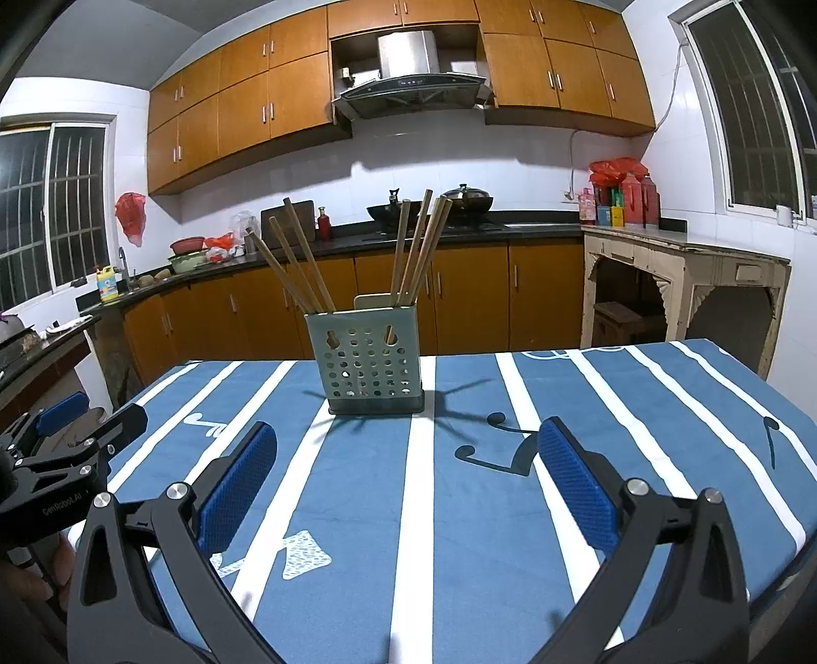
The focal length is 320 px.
Compared to 10 inches, is the holder wider?
Answer: no
Checking: how far is the chopstick located at x=330, y=305 from the holder located at x=367, y=374 (inches)?
Answer: roughly 3.7 inches
Estimate the distance between the camera and the chopstick located at x=330, y=305. I need it in inches.
Answer: roughly 14.3 inches
